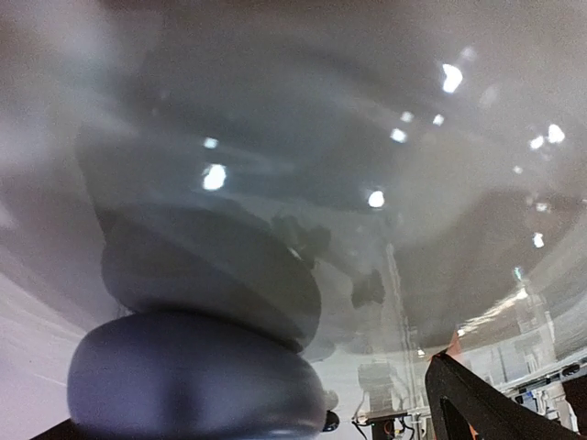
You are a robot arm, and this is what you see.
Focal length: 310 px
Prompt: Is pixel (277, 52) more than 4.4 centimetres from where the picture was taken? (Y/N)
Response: N.

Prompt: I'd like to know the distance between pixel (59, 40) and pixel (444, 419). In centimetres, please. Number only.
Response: 11.9

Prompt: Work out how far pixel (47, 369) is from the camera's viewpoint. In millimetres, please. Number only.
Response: 190

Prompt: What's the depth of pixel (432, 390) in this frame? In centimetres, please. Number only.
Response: 8.9

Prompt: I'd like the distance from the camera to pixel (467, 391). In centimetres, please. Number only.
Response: 6.7

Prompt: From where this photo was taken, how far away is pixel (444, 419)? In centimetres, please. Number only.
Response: 7.7

